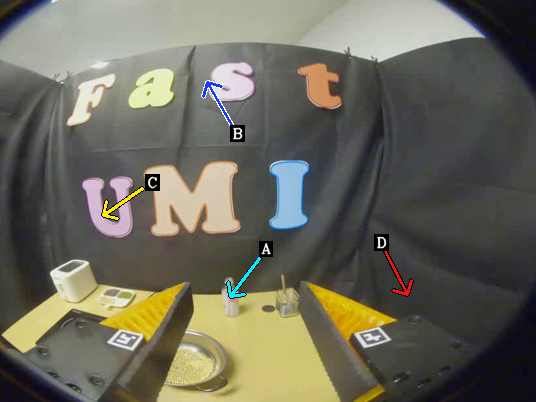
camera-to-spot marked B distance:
75.0 cm
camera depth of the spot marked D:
58.8 cm
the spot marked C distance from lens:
71.7 cm
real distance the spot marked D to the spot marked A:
66.3 cm
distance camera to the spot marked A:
65.3 cm
